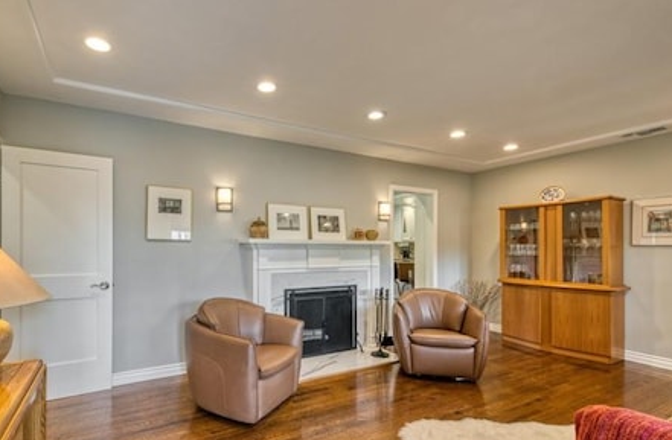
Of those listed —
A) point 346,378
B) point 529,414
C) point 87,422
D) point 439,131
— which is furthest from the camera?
point 439,131

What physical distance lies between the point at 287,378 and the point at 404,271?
4828mm

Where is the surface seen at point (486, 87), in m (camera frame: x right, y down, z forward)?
(1.16, -1.04, 3.41)

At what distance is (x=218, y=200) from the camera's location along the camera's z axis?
4.00m

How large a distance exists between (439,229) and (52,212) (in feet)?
16.8

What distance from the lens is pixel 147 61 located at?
2592 millimetres

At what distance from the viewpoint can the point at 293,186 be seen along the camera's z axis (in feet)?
15.3

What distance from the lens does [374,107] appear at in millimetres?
3745

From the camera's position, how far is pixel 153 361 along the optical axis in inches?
138

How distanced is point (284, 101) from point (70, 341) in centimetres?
278

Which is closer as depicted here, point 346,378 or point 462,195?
point 346,378

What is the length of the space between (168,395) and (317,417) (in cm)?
132

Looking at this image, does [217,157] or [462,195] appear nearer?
[217,157]

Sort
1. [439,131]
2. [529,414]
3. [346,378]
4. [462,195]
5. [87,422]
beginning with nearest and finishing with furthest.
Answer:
[87,422] → [529,414] → [346,378] → [439,131] → [462,195]

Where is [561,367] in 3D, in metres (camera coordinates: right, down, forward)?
(2.39, 1.62, 4.60)

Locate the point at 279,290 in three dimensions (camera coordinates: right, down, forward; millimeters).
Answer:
(-661, 795, 4321)

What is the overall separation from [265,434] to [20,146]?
299 centimetres

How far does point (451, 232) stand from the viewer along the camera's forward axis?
647cm

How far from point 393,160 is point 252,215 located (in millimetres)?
2400

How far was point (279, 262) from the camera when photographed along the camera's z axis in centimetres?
431

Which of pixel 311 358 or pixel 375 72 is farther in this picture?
pixel 311 358

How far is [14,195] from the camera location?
2.81 metres

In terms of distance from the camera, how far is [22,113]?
2.97m
